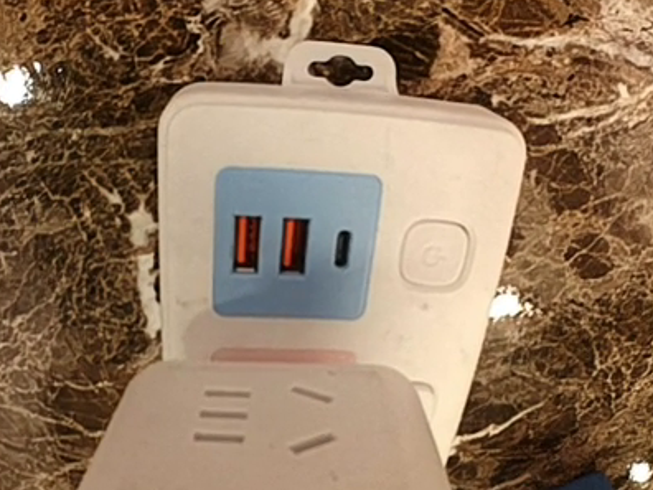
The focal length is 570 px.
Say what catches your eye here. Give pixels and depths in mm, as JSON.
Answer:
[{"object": "blue USB panel", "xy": [295, 245], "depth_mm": 118}]

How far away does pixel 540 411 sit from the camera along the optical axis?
185 millimetres

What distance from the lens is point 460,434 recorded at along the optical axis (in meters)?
0.18

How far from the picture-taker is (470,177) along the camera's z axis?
0.12m

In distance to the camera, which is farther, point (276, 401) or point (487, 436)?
point (487, 436)

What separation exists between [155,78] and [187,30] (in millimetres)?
14

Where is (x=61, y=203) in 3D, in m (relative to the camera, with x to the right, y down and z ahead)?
(-0.069, -0.012, 0.137)

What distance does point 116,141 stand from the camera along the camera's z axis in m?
0.13

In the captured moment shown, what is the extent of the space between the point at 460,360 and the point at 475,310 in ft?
0.04

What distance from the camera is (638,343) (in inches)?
7.11

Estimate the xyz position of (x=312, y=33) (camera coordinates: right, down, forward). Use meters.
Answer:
(-0.002, -0.051, 0.131)

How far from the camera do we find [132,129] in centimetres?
13.4

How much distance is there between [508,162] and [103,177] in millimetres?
98

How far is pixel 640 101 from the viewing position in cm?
14.8

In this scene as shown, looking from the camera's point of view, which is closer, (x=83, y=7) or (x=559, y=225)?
(x=83, y=7)

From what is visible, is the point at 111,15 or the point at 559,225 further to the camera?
the point at 559,225

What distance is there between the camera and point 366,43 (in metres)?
0.13

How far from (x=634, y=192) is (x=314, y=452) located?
13.5cm
